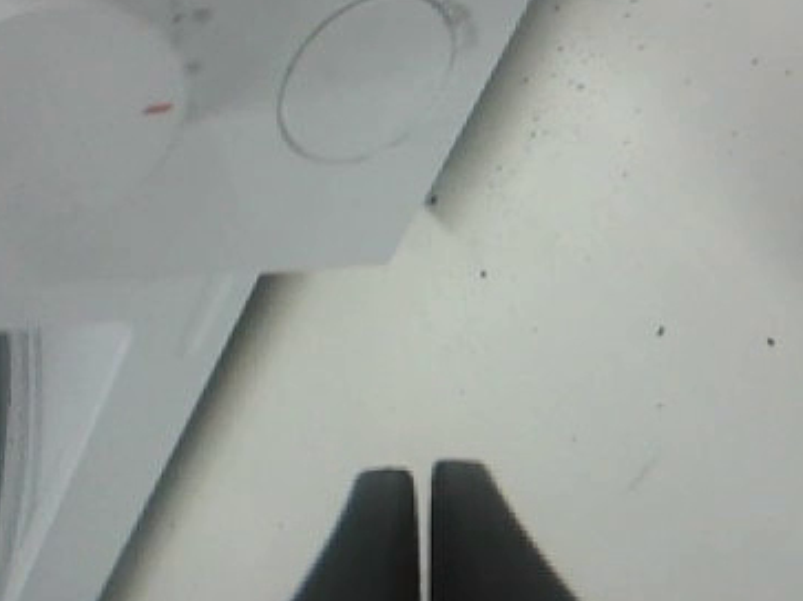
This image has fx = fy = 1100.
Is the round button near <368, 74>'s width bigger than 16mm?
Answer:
yep
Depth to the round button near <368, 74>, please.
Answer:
7.2in
